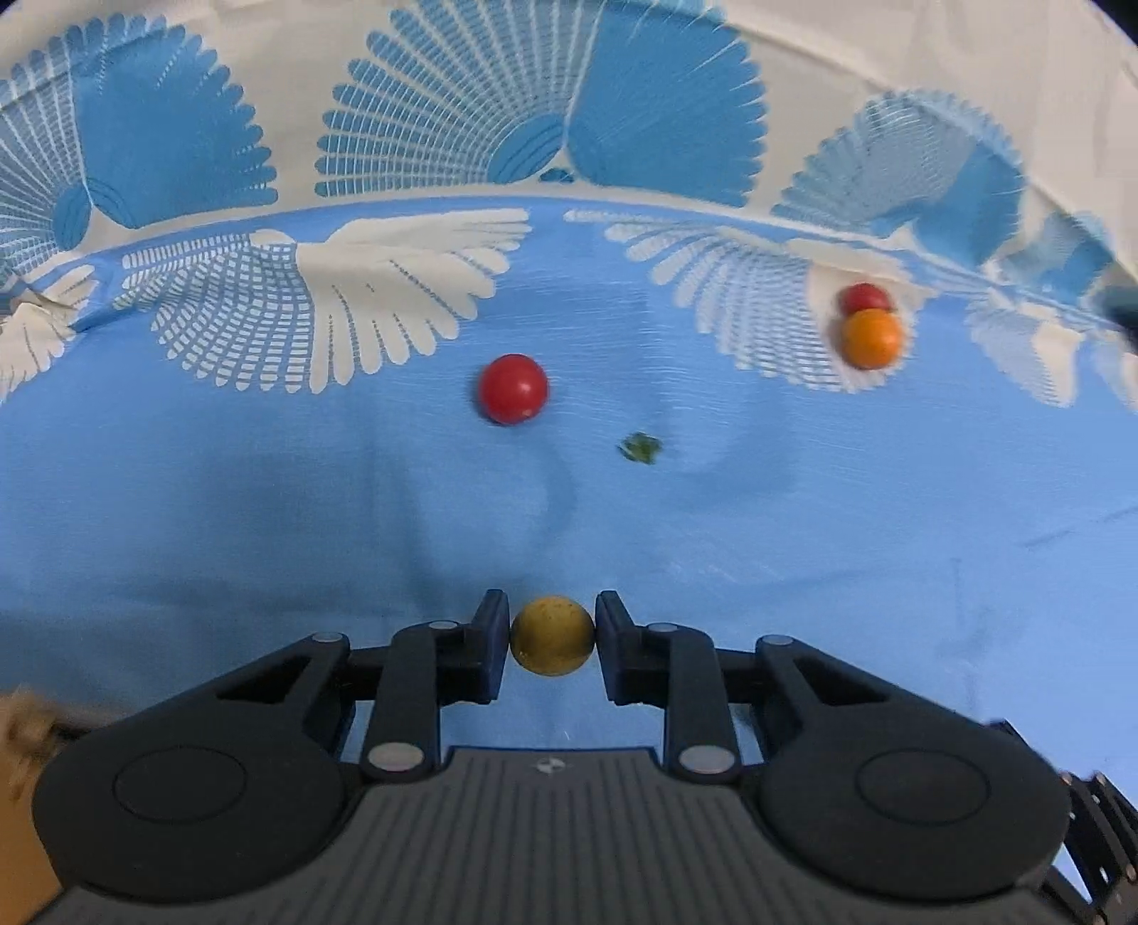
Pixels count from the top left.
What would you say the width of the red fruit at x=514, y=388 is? roughly 3.2 centimeters
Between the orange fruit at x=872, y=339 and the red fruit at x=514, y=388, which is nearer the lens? The red fruit is closest.
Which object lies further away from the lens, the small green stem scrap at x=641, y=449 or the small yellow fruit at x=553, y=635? That would be the small green stem scrap.
